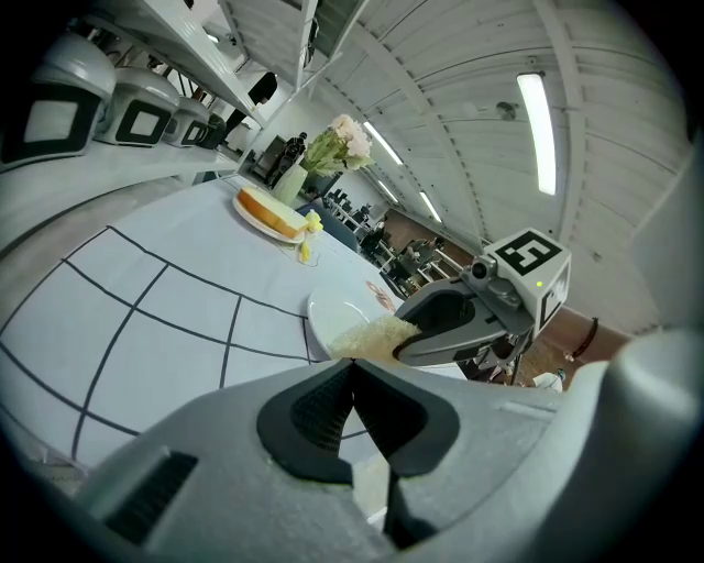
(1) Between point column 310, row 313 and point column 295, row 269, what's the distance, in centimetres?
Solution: 9.9cm
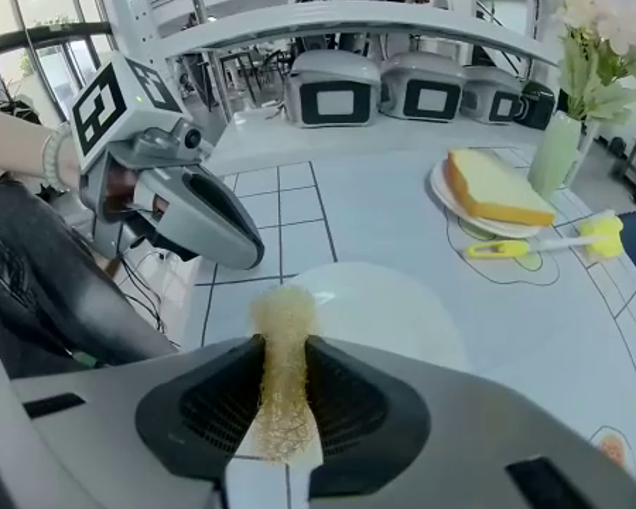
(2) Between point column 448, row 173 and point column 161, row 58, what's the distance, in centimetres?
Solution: 64.9cm
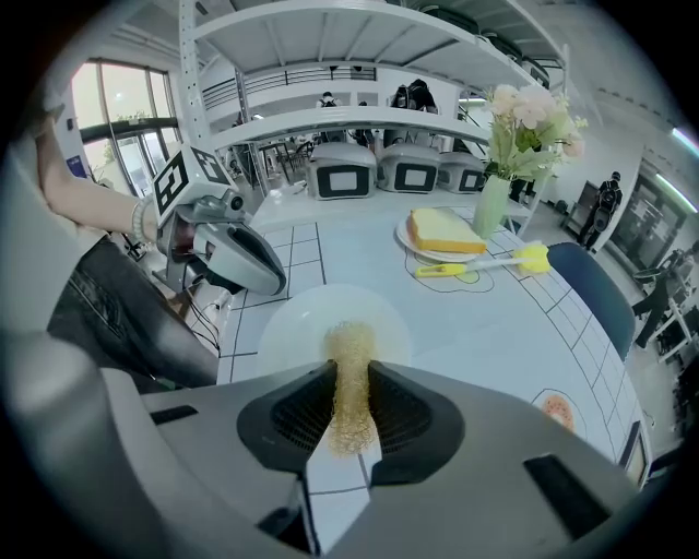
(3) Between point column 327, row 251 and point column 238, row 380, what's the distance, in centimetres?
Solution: 22.4cm
